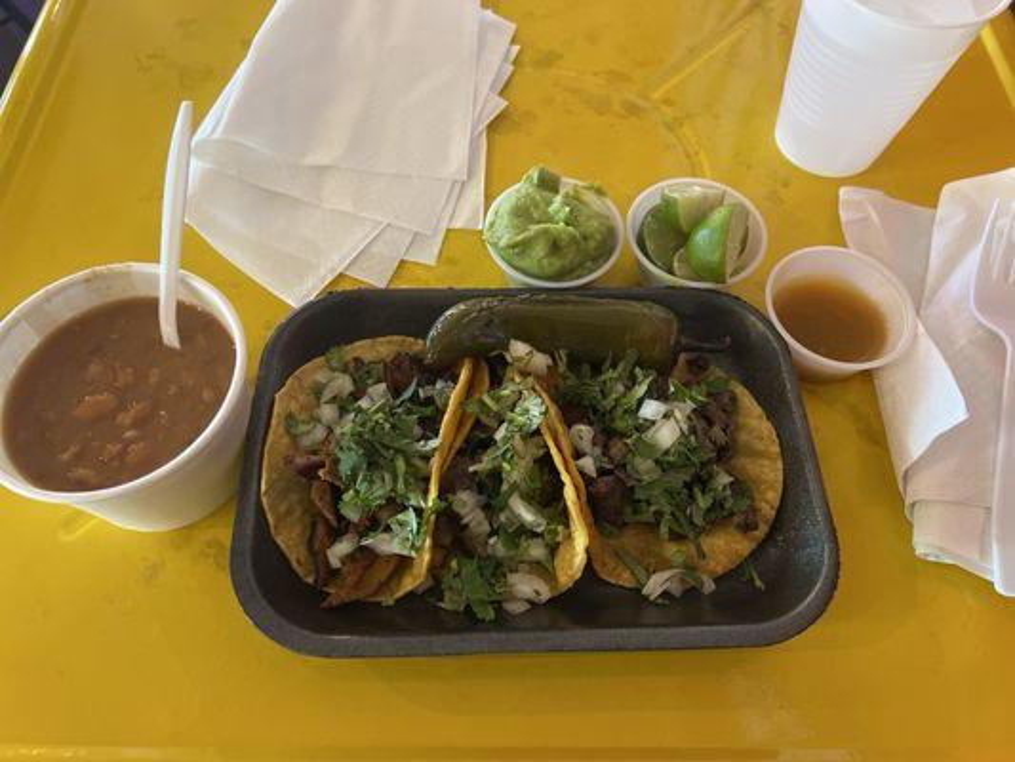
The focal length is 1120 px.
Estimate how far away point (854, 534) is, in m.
0.449
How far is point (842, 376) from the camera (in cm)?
47.9
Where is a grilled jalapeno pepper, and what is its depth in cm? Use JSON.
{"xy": [557, 328], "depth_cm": 45.1}
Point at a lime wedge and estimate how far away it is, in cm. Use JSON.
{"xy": [718, 242], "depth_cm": 46.7}
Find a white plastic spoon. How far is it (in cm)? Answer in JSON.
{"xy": [174, 223], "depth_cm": 42.9}
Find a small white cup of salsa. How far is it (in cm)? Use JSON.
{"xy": [855, 280], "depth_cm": 49.9}
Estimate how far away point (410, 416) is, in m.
0.441
